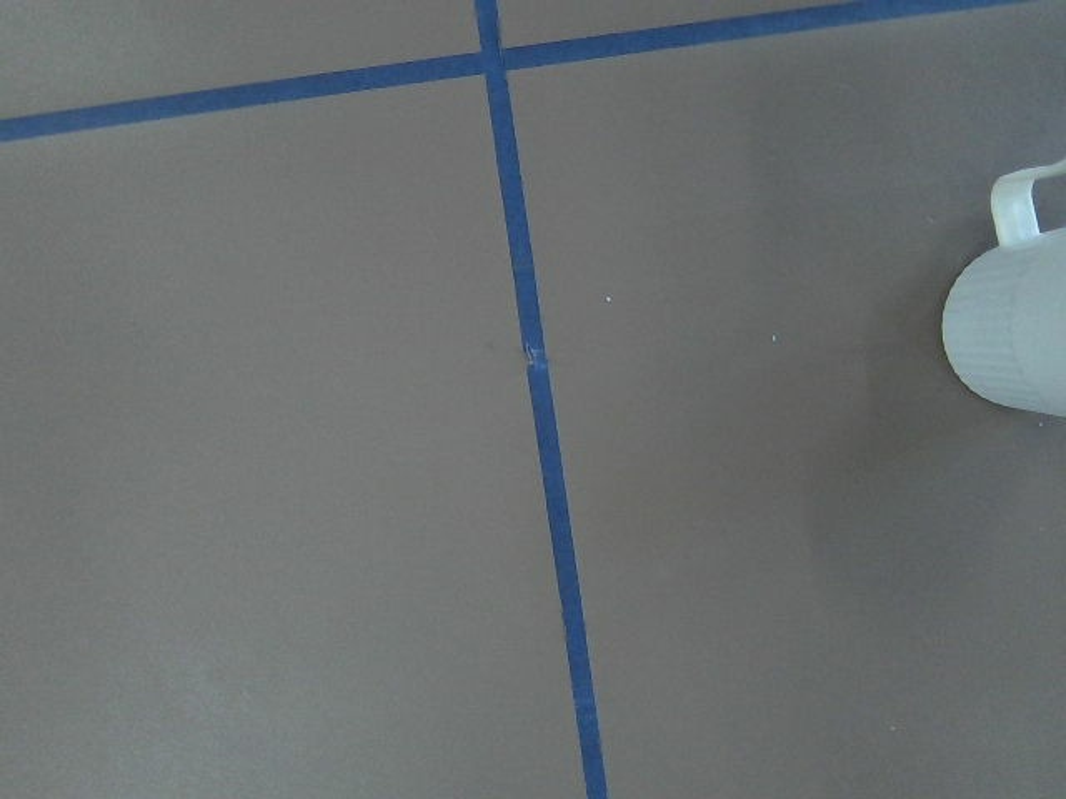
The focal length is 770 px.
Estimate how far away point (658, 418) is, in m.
0.363
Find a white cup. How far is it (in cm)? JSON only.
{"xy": [1005, 312], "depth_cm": 32.0}
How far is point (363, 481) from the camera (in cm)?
36.2
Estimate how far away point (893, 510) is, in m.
0.368
